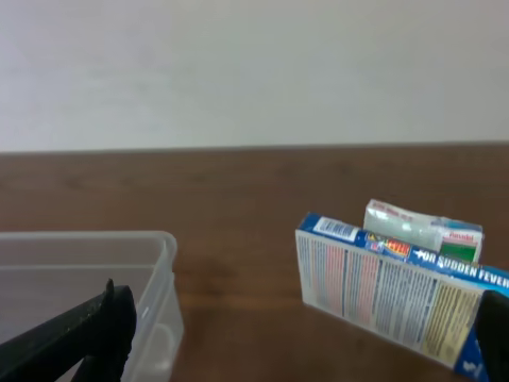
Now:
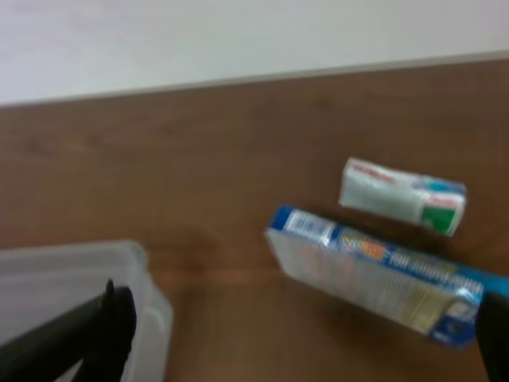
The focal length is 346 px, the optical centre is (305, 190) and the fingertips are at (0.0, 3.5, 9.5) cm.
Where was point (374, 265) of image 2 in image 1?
[399, 263]
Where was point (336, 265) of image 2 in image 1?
[360, 271]
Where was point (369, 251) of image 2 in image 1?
[395, 248]
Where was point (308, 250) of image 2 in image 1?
[333, 252]
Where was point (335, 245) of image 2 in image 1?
[360, 242]
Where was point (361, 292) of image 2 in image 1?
[384, 311]
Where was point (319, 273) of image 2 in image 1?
[341, 289]
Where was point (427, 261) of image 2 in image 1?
[453, 259]
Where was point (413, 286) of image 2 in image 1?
[439, 289]
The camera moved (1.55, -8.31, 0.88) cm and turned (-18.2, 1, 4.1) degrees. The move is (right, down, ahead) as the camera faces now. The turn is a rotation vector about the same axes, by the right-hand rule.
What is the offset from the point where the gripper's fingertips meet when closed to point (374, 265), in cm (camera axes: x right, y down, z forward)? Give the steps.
In image 1: (399, 263)
Lens distortion: small
Corrected for the turn = (399, 263) rotated by (18.2, -1, -4.1) degrees = (392, 145)
Disparity in y = 145 - 265 = -120 px
Pixels from centre = 145 - 190 = -45 px
Depth = (focal length * move down - pixels from centre * move ahead) / disparity = (346 * (-8.31) - (-45) * 0.88) / (-120) = (-2875.26 - (-39.6)) / (-120) = -2835.66 / (-120) = 23.6 cm
Right of the camera = (x - centre x) * depth / focal length = (374 - 305) * 23.6 / 346 = 4.7 cm
Down from the camera = (y - centre y) * depth / focal length = (265 - 190) * 23.6 / 346 = 5.1 cm
Offset = (right, down, depth) - fingertips = (4.7, 5.1, 23.6) - (0.0, 3.5, 9.5) = (4.7, 1.6, 14.1) cm
Between the fingers? no
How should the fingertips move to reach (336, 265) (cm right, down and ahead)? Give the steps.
In image 1: (360, 271)
Lens distortion: small
Corrected for the turn = (360, 271) rotated by (18.2, -1, -4.1) degrees = (354, 156)
Disparity in y = 156 - 265 = -109 px
Pixels from centre = 156 - 190 = -34 px
Depth = (focal length * move down - pixels from centre * move ahead) / disparity = (346 * (-8.31) - (-34) * 0.88) / (-109) = (-2875.26 - (-29.92)) / (-109) = -2845.34 / (-109) = 26.1 cm
Right of the camera = (x - centre x) * depth / focal length = (336 - 305) * 26.1 / 346 = 2.3 cm
Down from the camera = (y - centre y) * depth / focal length = (265 - 190) * 26.1 / 346 = 5.7 cm
Offset = (right, down, depth) - fingertips = (2.3, 5.7, 26.1) - (0.0, 3.5, 9.5) = (2.3, 2.2, 16.6) cm
Between the fingers? no
